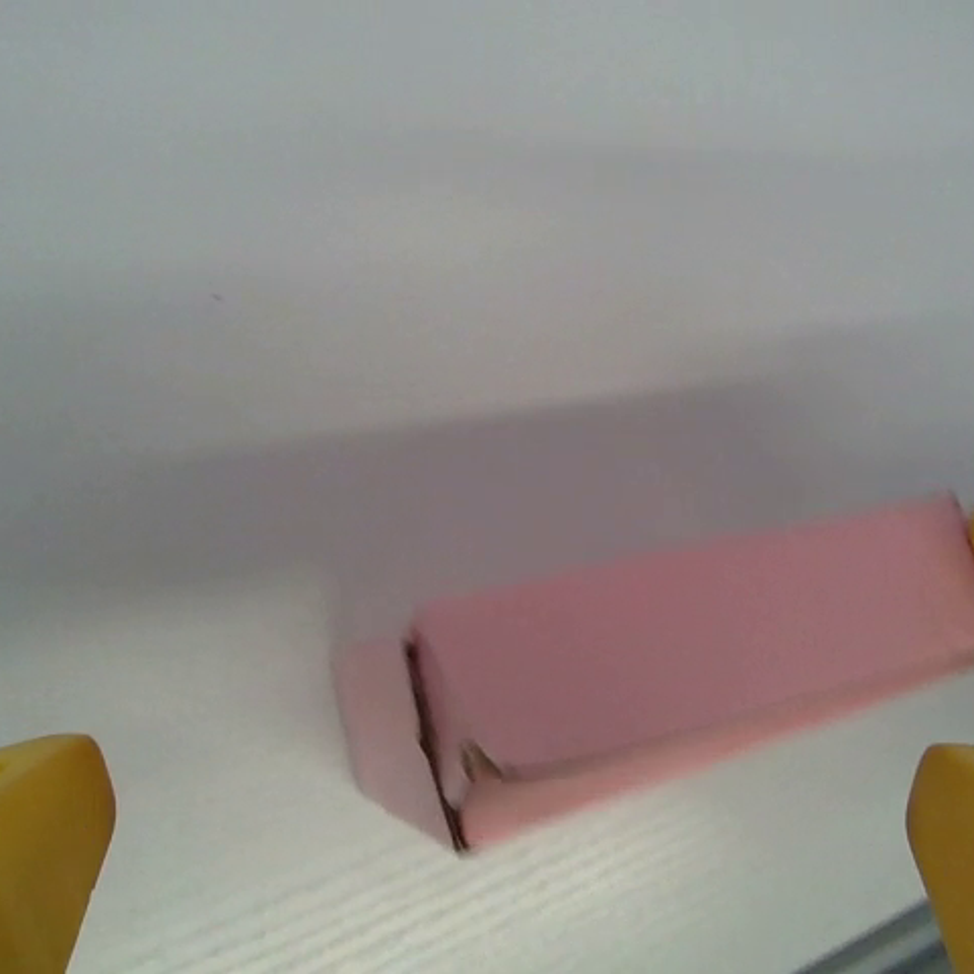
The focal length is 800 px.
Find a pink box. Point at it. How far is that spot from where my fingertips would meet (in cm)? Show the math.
Where the fingertips would meet: pixel (527, 782), depth ≈ 9.3 cm
Pink box: pixel (528, 701), depth ≈ 15.1 cm
Ahead = object depth - fingertip depth = 15.1 - 9.3 = 5.8 cm
Right of the fingertips ≈ 0.1 cm
Down from the fingertips ≈ 0.6 cm
Total distance = sqrt(ahead^2 + right^2 + down^2) = sqrt(5.8^2 + 0.1^2 + 0.6^2) = 5.8 cm
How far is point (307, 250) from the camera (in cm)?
25.4
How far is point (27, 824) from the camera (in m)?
0.079
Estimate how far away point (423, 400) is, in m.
0.261
